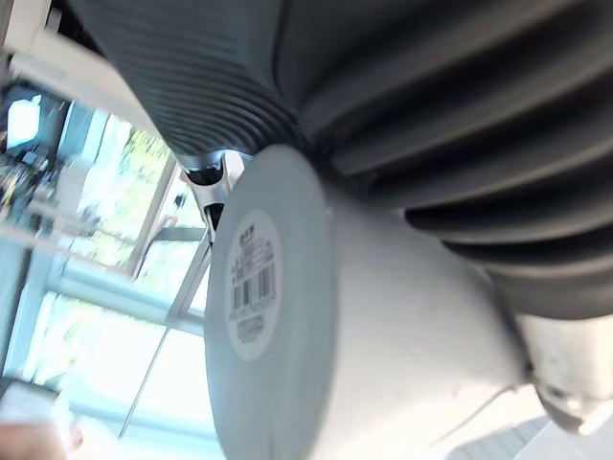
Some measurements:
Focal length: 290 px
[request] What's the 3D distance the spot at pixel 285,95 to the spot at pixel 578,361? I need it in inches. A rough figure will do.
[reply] 3 inches
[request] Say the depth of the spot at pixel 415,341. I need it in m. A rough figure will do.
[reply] 0.06 meters
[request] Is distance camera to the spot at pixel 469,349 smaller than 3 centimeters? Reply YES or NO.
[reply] NO
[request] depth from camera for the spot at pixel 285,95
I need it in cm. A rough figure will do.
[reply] 6 centimeters
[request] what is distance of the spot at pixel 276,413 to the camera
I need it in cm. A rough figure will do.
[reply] 7 centimeters
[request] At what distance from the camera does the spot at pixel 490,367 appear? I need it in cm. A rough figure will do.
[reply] 7 centimeters
